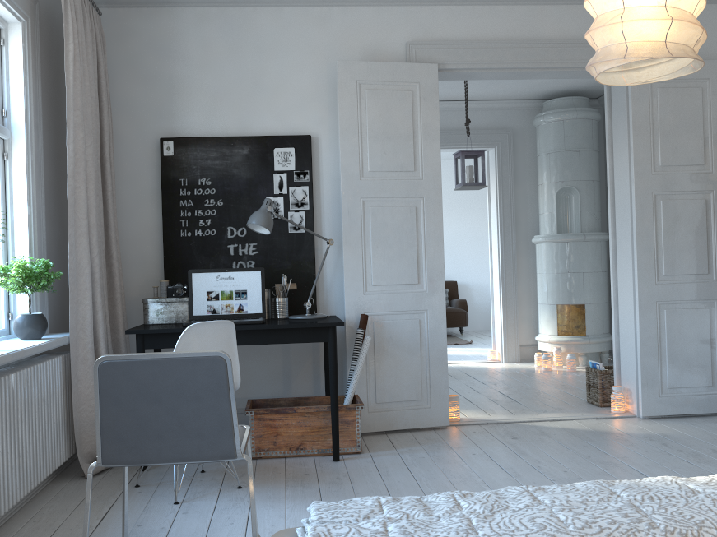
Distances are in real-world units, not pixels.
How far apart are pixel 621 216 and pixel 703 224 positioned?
0.50 meters

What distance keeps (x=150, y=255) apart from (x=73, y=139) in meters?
1.08

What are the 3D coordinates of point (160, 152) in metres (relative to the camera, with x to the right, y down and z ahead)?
(-1.26, -0.74, 4.59)

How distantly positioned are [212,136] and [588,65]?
287 centimetres

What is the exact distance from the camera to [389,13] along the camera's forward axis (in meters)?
4.75

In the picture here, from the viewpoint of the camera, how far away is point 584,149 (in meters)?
7.43

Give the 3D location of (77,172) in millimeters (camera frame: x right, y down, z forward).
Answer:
(-1463, -502, 3760)

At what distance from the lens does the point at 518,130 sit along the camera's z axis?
796 cm

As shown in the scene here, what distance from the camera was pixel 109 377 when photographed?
2.23 meters

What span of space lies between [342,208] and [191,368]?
242 centimetres

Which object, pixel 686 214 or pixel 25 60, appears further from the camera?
pixel 686 214

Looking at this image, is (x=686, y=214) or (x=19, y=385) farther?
(x=686, y=214)

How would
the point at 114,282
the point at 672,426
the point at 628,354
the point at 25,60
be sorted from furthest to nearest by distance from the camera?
the point at 628,354 → the point at 672,426 → the point at 114,282 → the point at 25,60

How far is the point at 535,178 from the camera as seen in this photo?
797 cm

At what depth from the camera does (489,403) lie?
555cm

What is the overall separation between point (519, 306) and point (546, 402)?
8.28ft

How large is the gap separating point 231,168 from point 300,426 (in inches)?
65.6

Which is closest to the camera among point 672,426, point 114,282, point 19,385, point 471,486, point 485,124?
point 19,385

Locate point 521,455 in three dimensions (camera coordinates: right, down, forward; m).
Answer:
(0.88, 1.02, 3.98)

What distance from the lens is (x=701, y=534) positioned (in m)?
1.18

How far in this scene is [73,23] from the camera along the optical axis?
148 inches

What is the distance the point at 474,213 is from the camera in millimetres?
11974

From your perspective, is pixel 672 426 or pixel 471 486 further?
pixel 672 426
